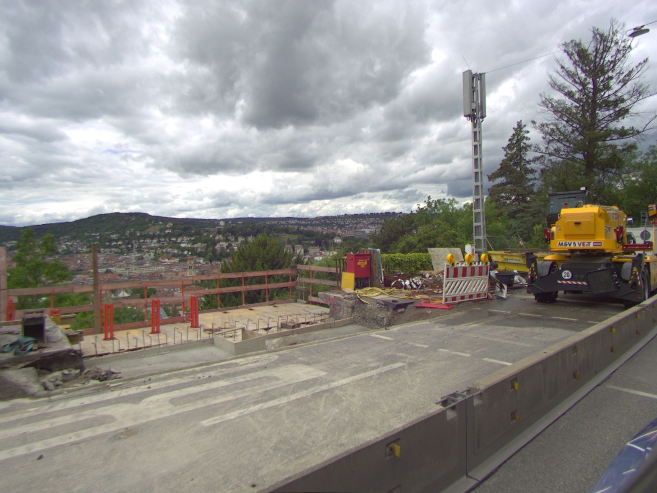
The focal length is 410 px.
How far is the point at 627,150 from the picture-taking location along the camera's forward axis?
102 feet

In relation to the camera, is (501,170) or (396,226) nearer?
(501,170)

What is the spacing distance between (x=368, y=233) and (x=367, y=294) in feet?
181

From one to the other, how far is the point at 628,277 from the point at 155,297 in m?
11.4

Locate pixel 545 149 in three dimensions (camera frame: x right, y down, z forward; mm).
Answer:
(17354, -7465, 33269)

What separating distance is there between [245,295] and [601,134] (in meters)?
27.1

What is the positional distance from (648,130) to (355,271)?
94.5 ft

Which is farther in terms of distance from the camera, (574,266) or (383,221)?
(383,221)

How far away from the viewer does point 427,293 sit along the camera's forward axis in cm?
1176

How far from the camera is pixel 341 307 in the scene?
11.4 m

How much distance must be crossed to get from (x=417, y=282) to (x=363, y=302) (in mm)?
2563

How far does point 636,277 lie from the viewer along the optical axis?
9.22m

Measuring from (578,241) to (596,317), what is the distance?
198 centimetres

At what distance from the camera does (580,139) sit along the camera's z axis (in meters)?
29.8

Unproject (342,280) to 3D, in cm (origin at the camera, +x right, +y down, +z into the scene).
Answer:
(43, 101, 1269)

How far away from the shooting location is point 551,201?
39.5ft

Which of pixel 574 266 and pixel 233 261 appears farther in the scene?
pixel 233 261

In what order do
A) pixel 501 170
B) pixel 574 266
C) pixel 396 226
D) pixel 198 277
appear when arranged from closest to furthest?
pixel 574 266
pixel 198 277
pixel 501 170
pixel 396 226

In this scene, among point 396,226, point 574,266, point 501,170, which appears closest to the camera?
point 574,266

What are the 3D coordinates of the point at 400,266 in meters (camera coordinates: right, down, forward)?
(2.51, 0.68, 14.39)

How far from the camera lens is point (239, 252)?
65.5 feet

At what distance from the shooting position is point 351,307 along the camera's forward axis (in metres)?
11.1

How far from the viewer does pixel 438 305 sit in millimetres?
10053
